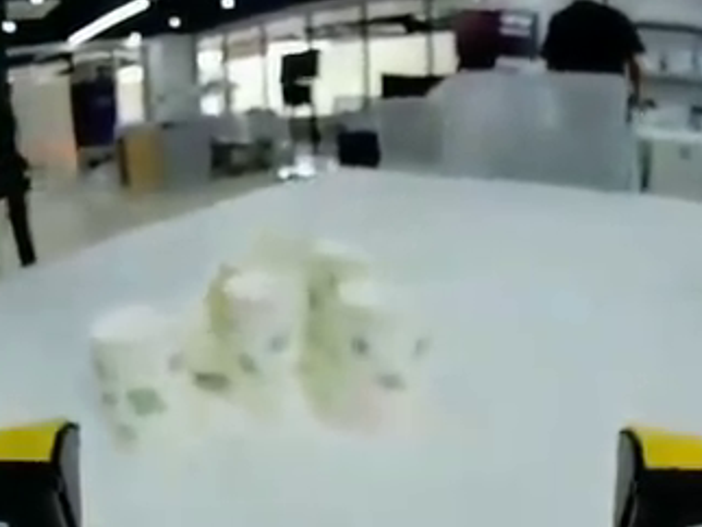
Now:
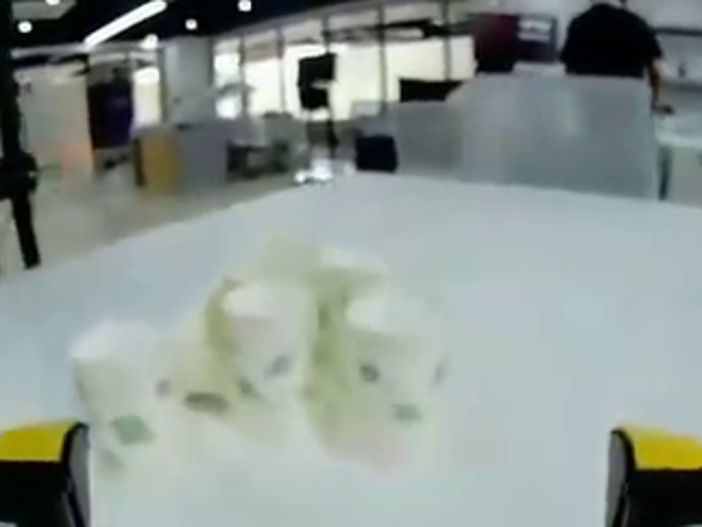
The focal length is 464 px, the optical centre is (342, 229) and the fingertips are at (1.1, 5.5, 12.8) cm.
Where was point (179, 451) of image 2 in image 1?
[187, 424]
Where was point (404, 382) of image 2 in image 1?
[391, 357]
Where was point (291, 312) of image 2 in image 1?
[284, 295]
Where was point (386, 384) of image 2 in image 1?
[377, 361]
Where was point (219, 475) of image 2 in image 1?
[222, 449]
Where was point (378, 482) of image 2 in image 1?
[369, 451]
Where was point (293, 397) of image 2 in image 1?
[289, 372]
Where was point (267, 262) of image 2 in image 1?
[259, 252]
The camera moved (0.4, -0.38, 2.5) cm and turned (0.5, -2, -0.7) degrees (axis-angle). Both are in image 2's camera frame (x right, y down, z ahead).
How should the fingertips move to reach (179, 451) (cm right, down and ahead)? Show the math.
In image 1: (187, 424)
Lens distortion: too large to triangulate
Depth: about 21.2 cm
Right of the camera: about -8.5 cm
Down from the camera: about 11.7 cm
From the fingertips = (right, down, depth) - fingertips = (-8.5, 11.7, 21.2) - (1.1, 5.5, 12.8) = (-9.6, 6.2, 8.4) cm
Between the fingers? no
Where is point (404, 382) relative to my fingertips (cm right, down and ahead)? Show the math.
In image 1: (391, 357)
Lens distortion: too large to triangulate
Depth: about 21.3 cm
Right of the camera: about 3.0 cm
Down from the camera: about 7.4 cm
From the fingertips = (right, down, depth) - fingertips = (3.0, 7.4, 21.3) - (1.1, 5.5, 12.8) = (1.9, 1.9, 8.5) cm
Between the fingers? no
